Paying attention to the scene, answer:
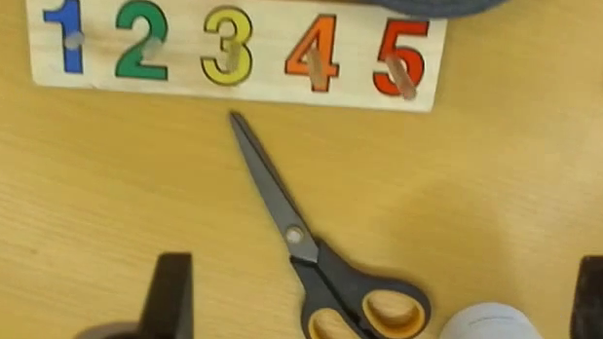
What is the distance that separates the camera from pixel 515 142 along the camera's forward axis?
40.9cm

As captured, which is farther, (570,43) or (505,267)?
(505,267)

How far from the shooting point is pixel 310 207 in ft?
1.39

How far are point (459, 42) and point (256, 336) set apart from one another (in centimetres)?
22.2

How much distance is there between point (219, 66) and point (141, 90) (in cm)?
4.5

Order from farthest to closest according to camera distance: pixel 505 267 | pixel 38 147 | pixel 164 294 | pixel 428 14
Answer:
pixel 505 267, pixel 38 147, pixel 428 14, pixel 164 294

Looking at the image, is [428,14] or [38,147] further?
[38,147]

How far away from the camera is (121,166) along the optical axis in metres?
0.41

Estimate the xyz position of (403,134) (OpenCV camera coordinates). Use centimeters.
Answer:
(5.7, -1.9, 40.6)

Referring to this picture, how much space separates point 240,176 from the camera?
1.362 feet

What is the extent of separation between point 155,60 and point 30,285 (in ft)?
0.58

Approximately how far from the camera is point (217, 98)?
0.40 m

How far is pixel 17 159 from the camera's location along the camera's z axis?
1.339ft

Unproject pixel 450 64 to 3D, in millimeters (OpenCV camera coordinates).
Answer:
(79, -56, 389)

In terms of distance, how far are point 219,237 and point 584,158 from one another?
214 millimetres

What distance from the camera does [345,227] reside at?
43.1 centimetres

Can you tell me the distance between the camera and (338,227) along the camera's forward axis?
431mm

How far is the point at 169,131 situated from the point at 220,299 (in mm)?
116

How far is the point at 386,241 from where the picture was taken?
0.43 meters

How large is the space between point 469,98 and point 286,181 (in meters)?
0.11

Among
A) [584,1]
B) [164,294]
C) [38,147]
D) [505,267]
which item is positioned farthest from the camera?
[505,267]

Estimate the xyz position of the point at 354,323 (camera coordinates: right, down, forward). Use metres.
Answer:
(0.032, 0.097, 0.448)

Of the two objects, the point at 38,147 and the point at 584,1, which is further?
the point at 38,147
